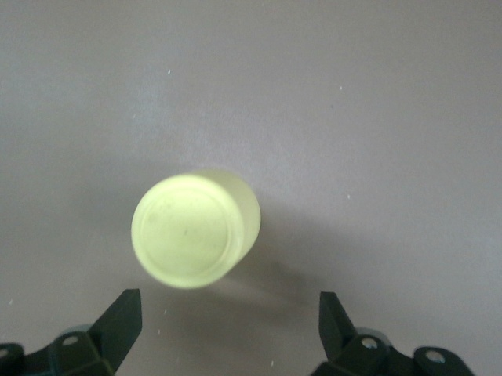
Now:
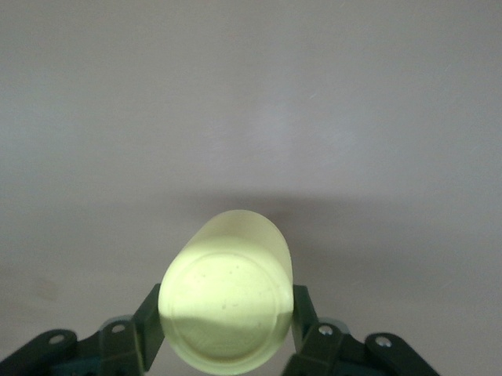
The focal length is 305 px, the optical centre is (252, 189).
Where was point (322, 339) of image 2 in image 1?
on the gripper
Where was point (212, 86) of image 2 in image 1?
[42, 22]
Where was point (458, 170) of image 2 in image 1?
[322, 222]
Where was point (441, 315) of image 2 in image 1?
out of view
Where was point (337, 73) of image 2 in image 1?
[206, 55]
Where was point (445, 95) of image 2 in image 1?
[330, 123]
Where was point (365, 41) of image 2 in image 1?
[251, 28]
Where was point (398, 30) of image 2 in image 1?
[294, 26]
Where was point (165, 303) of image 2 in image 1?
moved
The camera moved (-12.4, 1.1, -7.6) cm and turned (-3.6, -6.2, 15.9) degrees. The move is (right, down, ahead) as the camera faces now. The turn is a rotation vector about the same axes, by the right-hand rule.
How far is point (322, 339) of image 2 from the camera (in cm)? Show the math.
In image 1: it moves with the camera, so can't triangulate
Estimated depth ≈ 10.7 cm
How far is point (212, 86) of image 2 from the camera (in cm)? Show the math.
In image 1: (42, 22)
Lens distortion: small
Without the rotation = (42, 22) rotated by (3.6, 6.2, -15.9) degrees = (44, 68)
Disparity in x = 44 - 212 = -168 px
Pixels from centre = 44 - 252 = -208 px
Depth = (focal length * move right - pixels from centre * move ahead) / disparity = (305 * (-12.4) - (-208) * (-7.6)) / (-168) = (-3782 - 1580.8) / (-168) = -5362.8 / (-168) = 31.9 cm
